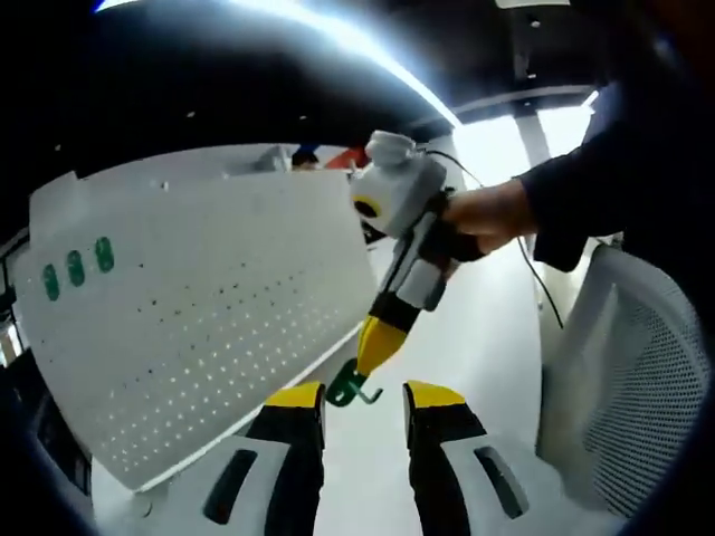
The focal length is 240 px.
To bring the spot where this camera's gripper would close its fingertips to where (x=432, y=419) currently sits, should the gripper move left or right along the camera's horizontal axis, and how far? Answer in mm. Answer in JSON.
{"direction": "right", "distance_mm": 28}

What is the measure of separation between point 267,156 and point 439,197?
317.2cm

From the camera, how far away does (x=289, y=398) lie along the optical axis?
8.6 centimetres

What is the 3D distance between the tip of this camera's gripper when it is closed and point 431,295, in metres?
0.072

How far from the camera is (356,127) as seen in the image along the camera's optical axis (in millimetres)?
3655

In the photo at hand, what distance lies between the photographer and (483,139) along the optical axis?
14.142 ft

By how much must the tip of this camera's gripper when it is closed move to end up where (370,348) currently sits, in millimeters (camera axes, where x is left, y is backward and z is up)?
(-9, -46, -6)

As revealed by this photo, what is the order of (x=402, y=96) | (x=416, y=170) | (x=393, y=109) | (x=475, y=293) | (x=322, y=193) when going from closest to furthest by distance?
(x=416, y=170) → (x=322, y=193) → (x=475, y=293) → (x=402, y=96) → (x=393, y=109)

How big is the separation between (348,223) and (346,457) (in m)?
0.465

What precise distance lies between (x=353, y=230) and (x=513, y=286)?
1.346 feet

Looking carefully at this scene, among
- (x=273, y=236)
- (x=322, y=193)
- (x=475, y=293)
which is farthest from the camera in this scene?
(x=475, y=293)

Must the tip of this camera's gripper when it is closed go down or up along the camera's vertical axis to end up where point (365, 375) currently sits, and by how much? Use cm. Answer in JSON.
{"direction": "down", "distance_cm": 3.0}

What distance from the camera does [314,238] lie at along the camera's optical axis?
0.458 meters

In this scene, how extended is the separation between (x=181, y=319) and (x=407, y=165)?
0.324 metres

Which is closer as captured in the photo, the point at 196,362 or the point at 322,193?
the point at 196,362

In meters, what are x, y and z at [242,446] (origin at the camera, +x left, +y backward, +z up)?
(0.036, -0.050, -0.052)

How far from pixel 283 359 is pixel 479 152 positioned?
579.4cm

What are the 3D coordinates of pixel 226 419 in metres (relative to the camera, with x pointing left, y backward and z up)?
(0.207, -0.269, -0.225)

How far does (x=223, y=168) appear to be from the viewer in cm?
243.8

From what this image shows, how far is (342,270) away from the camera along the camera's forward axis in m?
0.516

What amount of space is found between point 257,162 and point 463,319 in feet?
10.907

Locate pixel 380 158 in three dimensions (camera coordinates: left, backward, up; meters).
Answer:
(-0.015, -0.171, 0.090)

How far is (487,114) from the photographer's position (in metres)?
3.985

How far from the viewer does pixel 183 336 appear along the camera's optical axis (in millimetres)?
247

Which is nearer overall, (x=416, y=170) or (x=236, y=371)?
(x=416, y=170)

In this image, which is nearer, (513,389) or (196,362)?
(513,389)

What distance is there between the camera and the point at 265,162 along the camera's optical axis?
2.752 metres
